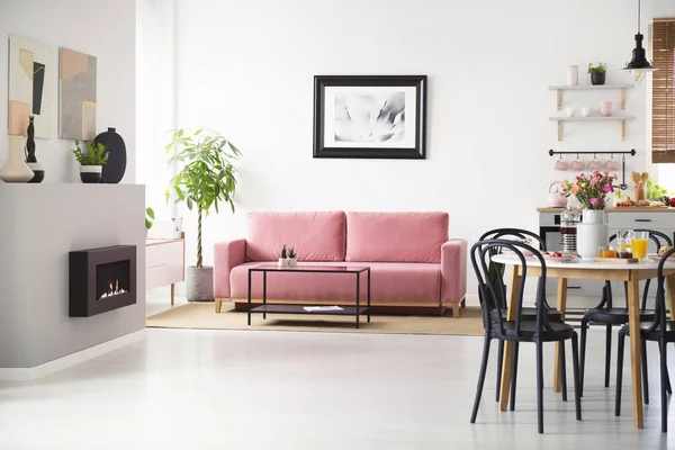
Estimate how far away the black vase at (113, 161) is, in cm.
629.7
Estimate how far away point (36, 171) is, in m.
5.410
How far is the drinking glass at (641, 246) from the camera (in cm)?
449.6
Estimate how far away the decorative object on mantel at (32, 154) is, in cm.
541.8
